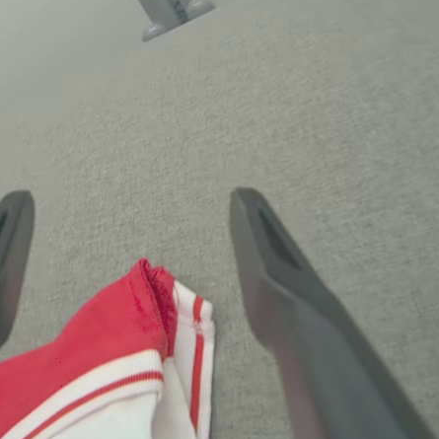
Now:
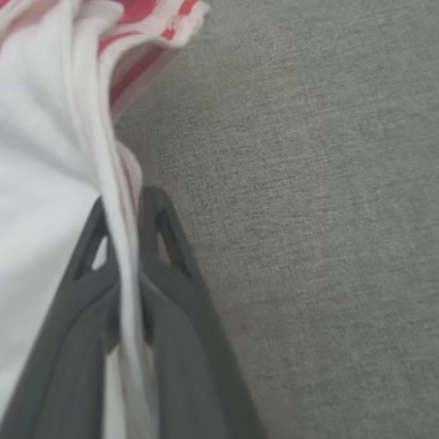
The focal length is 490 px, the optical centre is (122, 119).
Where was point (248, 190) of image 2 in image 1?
out of view
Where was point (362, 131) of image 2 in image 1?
out of view
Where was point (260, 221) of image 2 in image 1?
out of view
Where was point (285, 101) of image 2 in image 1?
out of view
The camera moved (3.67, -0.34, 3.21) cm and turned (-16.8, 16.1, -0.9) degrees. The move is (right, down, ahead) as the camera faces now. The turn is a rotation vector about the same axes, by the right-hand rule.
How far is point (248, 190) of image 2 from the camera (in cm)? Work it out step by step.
Match in image 1: out of view, so can't triangulate
Depth ≈ 15.5 cm
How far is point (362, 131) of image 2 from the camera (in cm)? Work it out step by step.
Match in image 1: out of view, so can't triangulate
Depth ≈ 15.4 cm
